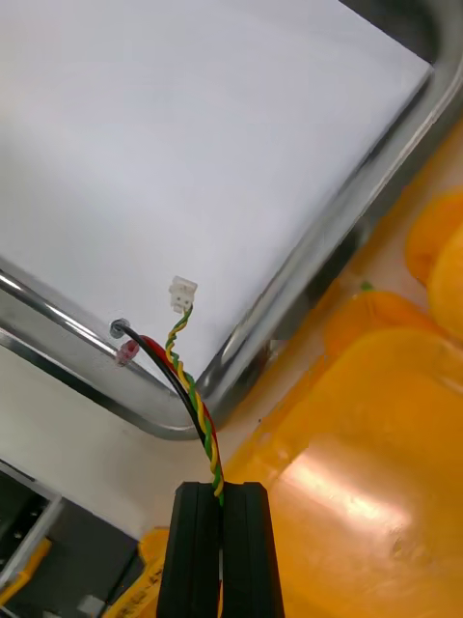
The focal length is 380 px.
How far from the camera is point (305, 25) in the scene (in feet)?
0.540

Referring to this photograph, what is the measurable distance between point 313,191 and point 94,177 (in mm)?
118

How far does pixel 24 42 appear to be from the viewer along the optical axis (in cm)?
18.8

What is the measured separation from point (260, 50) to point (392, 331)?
0.450 feet

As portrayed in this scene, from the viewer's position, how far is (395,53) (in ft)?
0.532

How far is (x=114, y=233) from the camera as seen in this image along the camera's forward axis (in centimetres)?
21.7

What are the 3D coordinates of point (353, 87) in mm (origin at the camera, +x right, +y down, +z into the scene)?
(59, -100, 170)

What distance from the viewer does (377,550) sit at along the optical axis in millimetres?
273

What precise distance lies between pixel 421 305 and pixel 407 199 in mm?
57

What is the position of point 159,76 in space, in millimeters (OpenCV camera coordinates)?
(-31, -112, 183)

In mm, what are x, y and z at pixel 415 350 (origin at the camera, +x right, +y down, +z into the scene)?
(73, 16, 145)

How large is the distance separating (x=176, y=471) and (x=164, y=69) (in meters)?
0.257

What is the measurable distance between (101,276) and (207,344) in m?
0.076

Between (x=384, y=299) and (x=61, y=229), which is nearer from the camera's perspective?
(x=384, y=299)

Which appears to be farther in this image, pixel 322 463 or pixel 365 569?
pixel 365 569

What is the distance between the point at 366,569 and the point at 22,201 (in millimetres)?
347

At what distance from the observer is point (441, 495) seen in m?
0.246

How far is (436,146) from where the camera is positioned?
149mm

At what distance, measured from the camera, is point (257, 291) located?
214mm

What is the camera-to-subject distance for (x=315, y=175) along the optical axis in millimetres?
186

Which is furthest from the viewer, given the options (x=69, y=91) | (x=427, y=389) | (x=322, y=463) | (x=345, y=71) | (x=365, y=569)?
(x=365, y=569)

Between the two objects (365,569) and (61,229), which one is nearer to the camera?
(61,229)

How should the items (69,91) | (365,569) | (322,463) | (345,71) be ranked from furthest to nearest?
(365,569) → (322,463) → (69,91) → (345,71)
